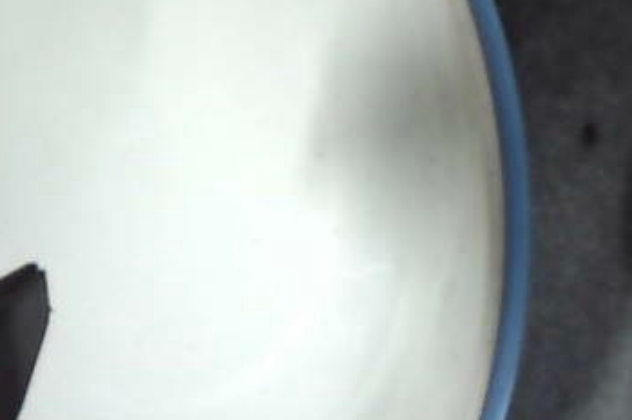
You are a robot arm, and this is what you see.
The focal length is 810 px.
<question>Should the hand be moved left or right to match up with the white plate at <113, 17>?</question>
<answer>left</answer>
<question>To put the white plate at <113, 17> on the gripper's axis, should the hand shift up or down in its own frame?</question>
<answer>The gripper should go up.</answer>
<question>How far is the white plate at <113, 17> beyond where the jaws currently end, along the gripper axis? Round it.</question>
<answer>It's 7cm.</answer>
